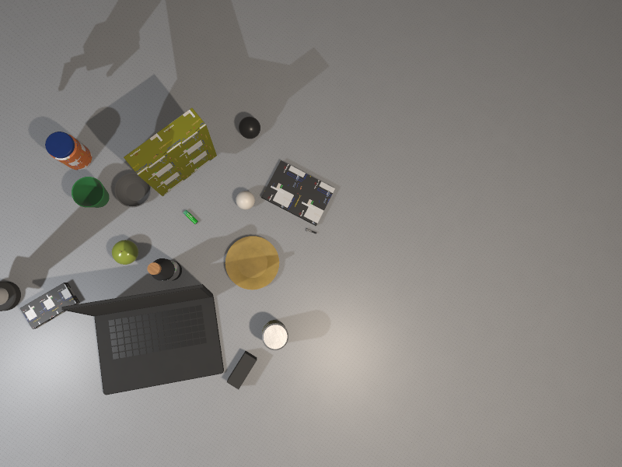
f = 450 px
[INFO] line length the box at (x=242, y=370) to the ball at (x=245, y=200): 49 cm
[INFO] depth to the spot at (x=98, y=317): 129 cm
[INFO] the ball at (x=245, y=200) distance from lens: 133 cm
[INFO] distance from the spot at (x=448, y=80) to the spot at (x=170, y=346): 122 cm
